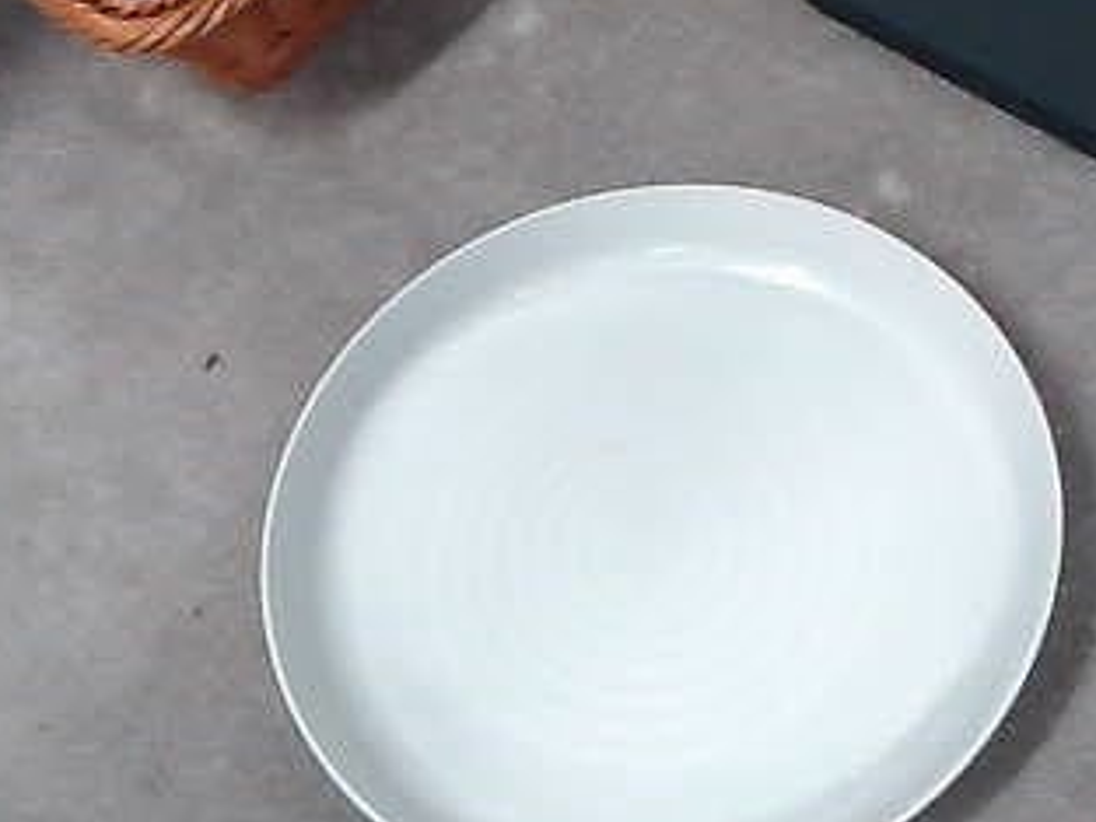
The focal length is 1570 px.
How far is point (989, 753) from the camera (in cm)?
34.0
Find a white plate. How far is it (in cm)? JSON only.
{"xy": [663, 533], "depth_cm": 38.0}
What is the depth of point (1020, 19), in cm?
41.1
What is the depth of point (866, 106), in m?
0.42
